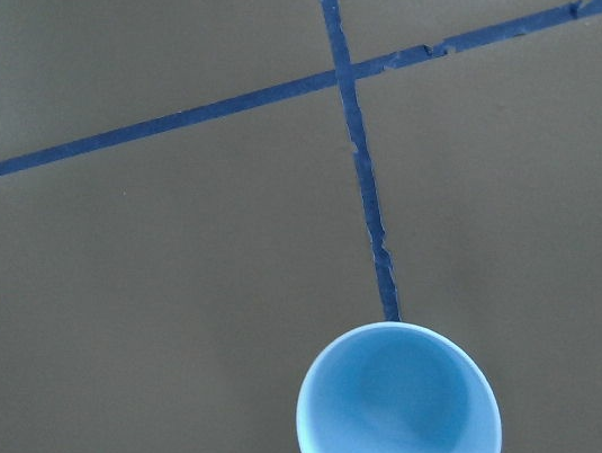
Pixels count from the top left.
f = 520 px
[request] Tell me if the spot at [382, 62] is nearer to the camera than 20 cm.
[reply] No
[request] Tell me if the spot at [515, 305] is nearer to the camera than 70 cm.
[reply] Yes
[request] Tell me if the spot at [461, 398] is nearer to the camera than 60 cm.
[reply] Yes
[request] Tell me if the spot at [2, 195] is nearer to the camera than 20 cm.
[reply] No
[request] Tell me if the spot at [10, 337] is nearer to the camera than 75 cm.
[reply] Yes
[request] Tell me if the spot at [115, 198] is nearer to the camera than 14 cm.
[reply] No
